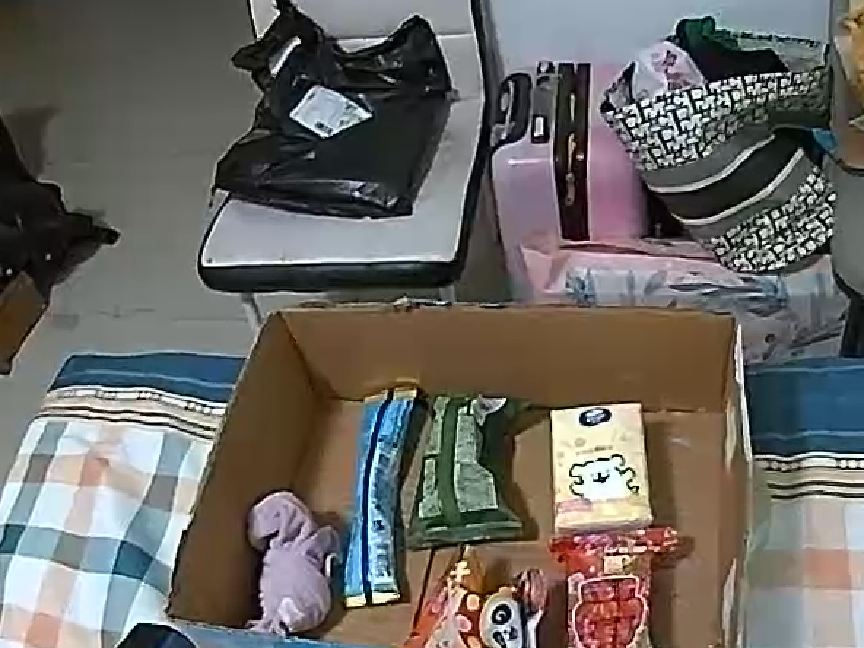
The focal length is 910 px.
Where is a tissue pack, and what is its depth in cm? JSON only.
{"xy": [602, 473], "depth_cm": 60.1}
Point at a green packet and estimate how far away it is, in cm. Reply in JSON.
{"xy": [463, 473], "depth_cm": 63.0}
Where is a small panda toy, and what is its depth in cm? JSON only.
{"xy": [495, 612], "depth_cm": 53.9}
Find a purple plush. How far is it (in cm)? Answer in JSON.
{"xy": [291, 561], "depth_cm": 58.6}
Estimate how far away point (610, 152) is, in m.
1.309
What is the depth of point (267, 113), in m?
1.424
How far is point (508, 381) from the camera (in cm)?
68.1
